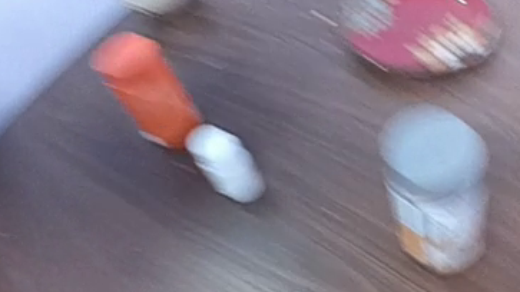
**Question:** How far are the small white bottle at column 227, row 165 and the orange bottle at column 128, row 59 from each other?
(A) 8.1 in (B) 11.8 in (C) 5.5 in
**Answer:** C

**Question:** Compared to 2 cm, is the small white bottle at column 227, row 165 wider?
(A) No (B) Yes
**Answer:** B

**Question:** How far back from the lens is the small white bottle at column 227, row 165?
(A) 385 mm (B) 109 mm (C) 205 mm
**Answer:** A

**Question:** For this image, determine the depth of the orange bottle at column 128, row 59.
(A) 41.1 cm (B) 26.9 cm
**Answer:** A

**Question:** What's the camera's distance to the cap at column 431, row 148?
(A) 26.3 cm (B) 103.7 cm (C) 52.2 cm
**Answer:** A

